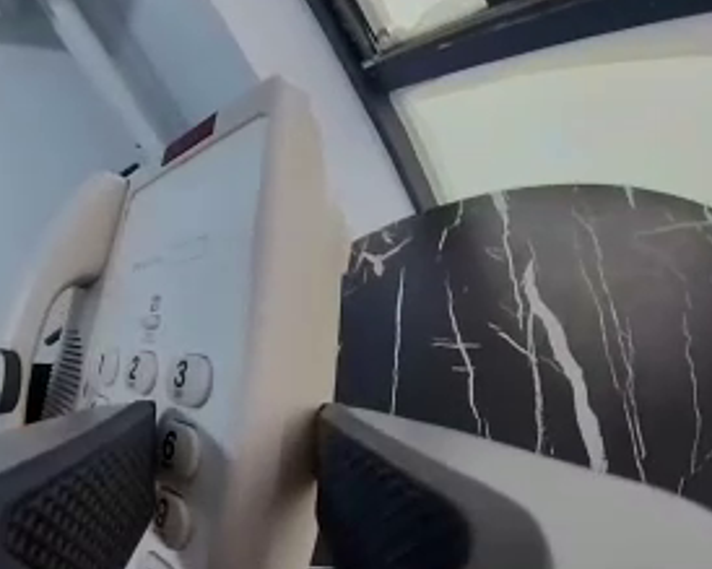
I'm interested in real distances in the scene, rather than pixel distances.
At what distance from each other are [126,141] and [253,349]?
6.316 feet

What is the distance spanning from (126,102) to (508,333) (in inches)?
55.69

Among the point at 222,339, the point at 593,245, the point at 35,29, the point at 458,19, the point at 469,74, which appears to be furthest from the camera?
the point at 35,29

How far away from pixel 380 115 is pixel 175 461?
1119mm

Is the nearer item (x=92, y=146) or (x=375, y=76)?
(x=375, y=76)

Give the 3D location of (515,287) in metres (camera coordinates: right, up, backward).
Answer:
(0.188, -0.006, -0.474)

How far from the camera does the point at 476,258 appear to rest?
1.794 ft

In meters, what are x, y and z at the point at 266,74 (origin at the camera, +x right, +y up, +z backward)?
(-0.201, 0.515, -0.861)

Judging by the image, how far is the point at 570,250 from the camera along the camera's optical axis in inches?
18.63

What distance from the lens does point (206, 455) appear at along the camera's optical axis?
92mm

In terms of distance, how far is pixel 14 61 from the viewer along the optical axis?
114.9 centimetres

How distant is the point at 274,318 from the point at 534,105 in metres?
0.965

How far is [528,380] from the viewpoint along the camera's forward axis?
0.378 metres

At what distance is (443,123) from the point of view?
106.8 centimetres

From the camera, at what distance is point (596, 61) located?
27.13 inches

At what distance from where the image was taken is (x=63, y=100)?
1336 millimetres

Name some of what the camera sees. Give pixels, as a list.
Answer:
- table [630,323]

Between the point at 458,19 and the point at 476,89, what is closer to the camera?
the point at 458,19
